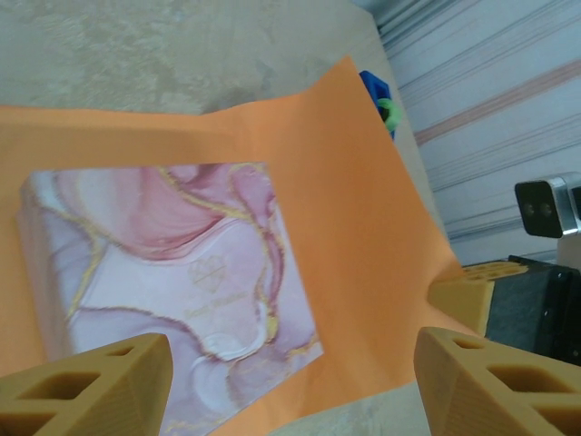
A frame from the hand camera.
If the box at (172, 254) slid sideways at a constant speed, which way, left or right, would get it out of the photo later? Format: JSON
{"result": "right"}
If the box at (172, 254) were shoved to the left across the picture, would it head toward the edge or the middle? Format: JSON
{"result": "the edge"}
